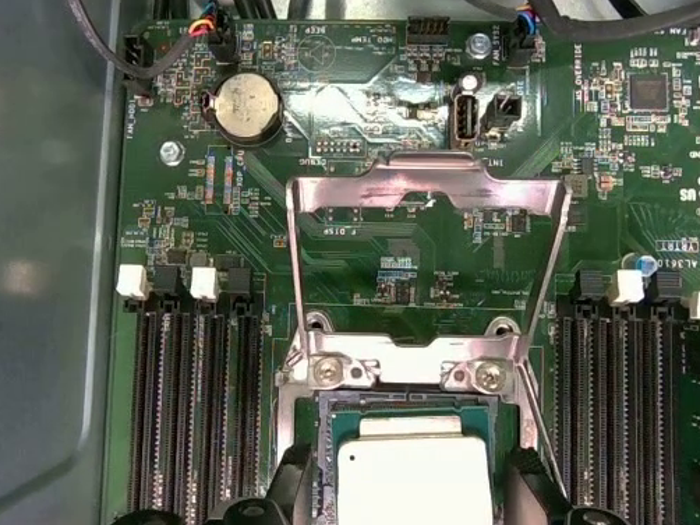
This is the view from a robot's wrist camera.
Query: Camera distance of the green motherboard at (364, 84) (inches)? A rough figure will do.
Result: Roughly 7 inches
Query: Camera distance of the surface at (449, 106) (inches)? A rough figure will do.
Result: Roughly 6 inches
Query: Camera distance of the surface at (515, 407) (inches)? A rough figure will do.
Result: Roughly 6 inches
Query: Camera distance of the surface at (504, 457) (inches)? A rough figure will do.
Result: Roughly 6 inches
